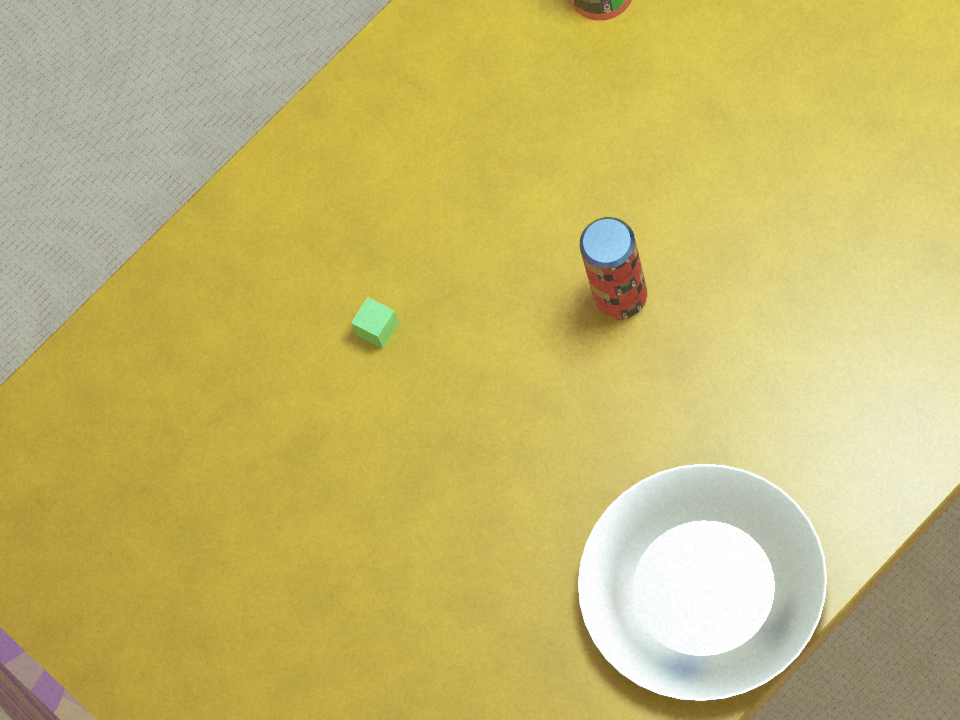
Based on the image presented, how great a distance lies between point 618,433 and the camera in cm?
338.8

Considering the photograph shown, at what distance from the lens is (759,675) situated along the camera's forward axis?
10.681ft

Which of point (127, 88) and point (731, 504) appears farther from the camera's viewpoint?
point (127, 88)

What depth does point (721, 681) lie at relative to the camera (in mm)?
3263

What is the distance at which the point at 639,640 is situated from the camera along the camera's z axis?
329.8 cm

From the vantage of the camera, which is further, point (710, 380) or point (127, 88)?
point (127, 88)

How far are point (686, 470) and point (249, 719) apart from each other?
47.8 centimetres

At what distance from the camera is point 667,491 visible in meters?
3.34

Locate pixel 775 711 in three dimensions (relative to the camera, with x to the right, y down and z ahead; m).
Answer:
(0.353, 0.420, 4.194)

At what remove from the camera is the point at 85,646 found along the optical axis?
11.091 ft

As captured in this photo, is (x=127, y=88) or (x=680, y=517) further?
(x=127, y=88)

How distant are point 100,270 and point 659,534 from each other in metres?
1.40

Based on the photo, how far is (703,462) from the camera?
3.37m

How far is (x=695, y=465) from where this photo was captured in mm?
3338

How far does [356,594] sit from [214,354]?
29.5 cm

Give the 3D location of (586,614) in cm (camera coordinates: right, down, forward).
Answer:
(10.0, 23.9, 329.7)

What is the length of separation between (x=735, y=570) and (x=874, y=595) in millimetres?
949

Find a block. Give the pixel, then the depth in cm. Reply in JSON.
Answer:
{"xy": [375, 322], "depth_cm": 343.3}
